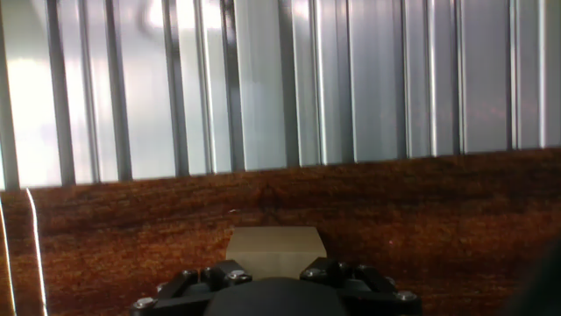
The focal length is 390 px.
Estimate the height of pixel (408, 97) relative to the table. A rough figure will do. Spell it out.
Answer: Zero centimetres.
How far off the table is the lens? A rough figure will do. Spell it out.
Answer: Twenty-eight centimetres.
